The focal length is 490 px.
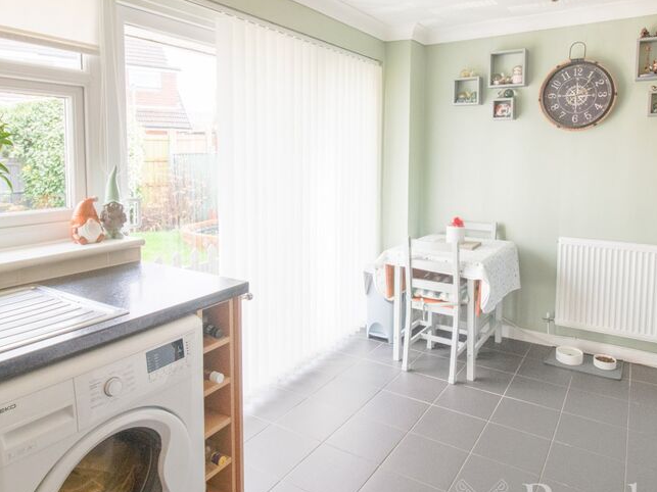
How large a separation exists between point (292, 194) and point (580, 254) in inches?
82.1

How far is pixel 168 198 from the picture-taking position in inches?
98.7

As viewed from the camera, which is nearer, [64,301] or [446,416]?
[64,301]

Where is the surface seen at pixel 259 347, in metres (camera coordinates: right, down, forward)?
(-0.40, 0.58, 2.88)

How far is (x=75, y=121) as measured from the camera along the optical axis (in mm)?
2026

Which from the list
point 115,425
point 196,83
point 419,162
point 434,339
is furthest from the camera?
point 419,162

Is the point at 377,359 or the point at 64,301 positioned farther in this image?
the point at 377,359

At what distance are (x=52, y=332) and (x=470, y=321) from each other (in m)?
2.47

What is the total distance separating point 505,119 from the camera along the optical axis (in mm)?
3610

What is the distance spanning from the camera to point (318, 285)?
3.38 meters

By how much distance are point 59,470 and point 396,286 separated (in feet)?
7.81

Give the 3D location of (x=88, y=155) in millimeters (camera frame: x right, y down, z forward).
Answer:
(-1005, -383, 2078)

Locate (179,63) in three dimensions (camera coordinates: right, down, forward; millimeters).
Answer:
(-751, -925, 2459)

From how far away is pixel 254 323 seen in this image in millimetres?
2828

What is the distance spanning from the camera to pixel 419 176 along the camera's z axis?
399 centimetres

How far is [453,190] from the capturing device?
12.9 feet

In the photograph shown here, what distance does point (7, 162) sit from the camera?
1892mm

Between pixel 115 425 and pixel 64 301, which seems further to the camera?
pixel 64 301

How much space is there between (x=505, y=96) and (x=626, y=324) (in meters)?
1.83

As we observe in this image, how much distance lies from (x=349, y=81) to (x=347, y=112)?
227 mm

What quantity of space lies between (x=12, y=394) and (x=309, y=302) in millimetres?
2229

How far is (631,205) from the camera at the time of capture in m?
3.24

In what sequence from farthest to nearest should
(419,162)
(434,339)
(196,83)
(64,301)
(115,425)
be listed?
(419,162) → (434,339) → (196,83) → (64,301) → (115,425)
